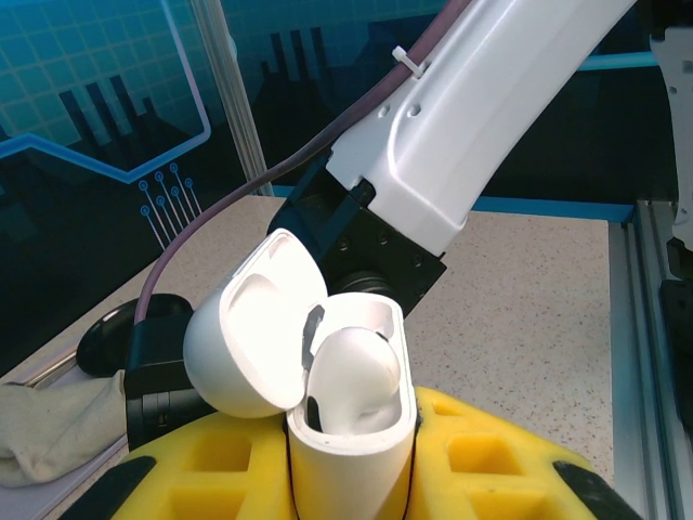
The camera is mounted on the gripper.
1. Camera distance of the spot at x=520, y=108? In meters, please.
Depth: 0.174 m.
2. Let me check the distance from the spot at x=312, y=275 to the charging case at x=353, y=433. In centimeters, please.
Roughly 3.4 cm in a straight line.
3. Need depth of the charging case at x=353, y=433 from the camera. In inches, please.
Looks like 3.0 in.
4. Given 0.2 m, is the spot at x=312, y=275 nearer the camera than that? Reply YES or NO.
YES
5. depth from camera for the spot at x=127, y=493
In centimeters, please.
Roughly 6.1 cm.
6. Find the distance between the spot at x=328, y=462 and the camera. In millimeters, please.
Estimated at 68 mm.
